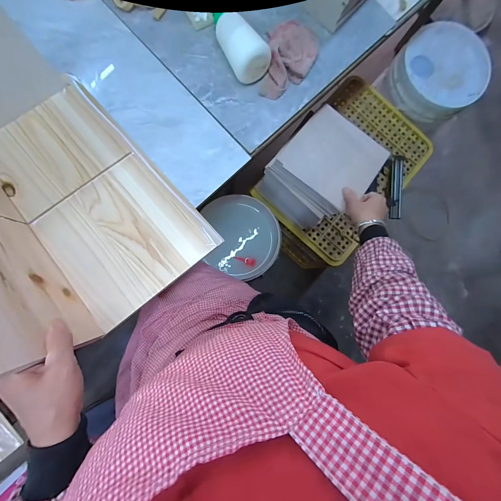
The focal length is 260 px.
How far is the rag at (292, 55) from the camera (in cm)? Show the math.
Edge pixels: (293, 20), (277, 99)
Real size ~ 14.0 cm
Apparent size = sqrt((293 - 277)**2 + (99 - 20)**2) = 81 px
Distance from the camera = focal length * real size / apparent size = 260 * 14.0 / 81 = 44.9 cm
